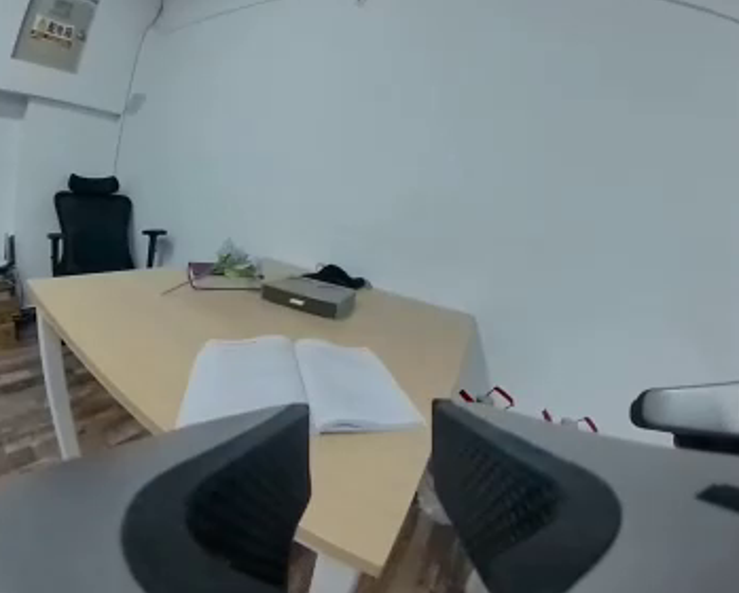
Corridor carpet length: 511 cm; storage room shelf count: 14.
1. How far away does pixel (557, 54) sit from the point where this was shot?
About 859mm.
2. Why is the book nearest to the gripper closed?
The book nearest to the gripper is not closed; it is lying open.
3. Which sits closer to the camera, pixel (269, 145) or the book near (301, 382), in this frame?
The book near (301, 382).
4. Measure how far pixel (233, 60) and the book near (301, 382) are from each other.
About 1768mm.
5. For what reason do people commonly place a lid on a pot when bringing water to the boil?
A lid retains heat, so the water boils more quickly.
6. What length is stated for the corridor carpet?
The stated length of the corridor carpet is 511 cm.
7. Which one is more distant from the lens: pixel (382, 117) or pixel (181, 45)?
Pixel (181, 45).
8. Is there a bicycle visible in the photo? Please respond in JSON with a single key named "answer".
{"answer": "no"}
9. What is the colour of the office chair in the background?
Black
